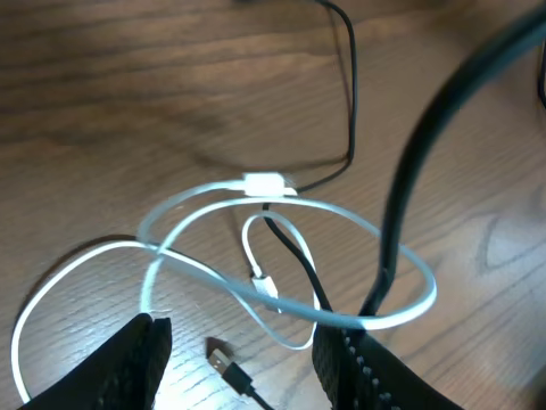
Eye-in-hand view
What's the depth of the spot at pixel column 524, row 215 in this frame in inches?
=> 14.9 in
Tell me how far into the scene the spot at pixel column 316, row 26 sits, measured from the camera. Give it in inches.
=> 10.6 in
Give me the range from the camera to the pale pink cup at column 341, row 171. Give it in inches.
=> not found
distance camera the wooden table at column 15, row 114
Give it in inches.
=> 7.0 in
